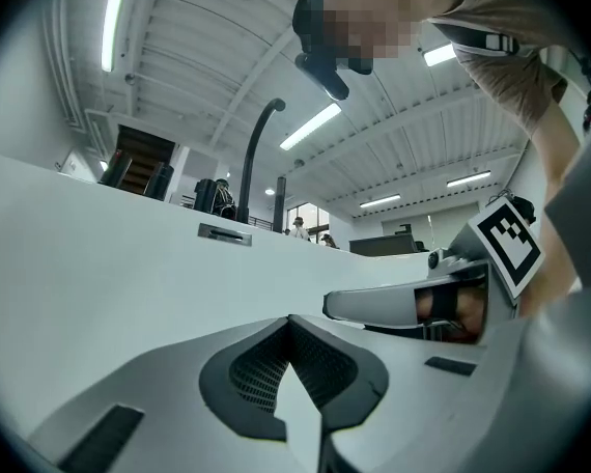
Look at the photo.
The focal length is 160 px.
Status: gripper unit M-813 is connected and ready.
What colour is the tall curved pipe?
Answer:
The tall curved pipe is black.
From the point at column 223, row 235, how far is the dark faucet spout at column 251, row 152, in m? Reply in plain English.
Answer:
Measured point to point, the point at column 223, row 235 and the dark faucet spout at column 251, row 152 are 0.256 meters apart.
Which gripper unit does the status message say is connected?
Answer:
The status message says gripper unit M-813 is connected.
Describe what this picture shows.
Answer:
A fisheye view from a gripper shows a smooth white surface, a person wearing a headset leaning in from the upper right, and a bright room with a white ceiling.
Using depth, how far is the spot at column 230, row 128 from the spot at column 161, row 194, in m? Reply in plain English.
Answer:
The estimated distance from the spot at column 161, row 194 to the spot at column 230, row 128 is 3.001 meters.
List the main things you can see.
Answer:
gripper jaws, a person, a curved pipe, a square marker, ceiling lights
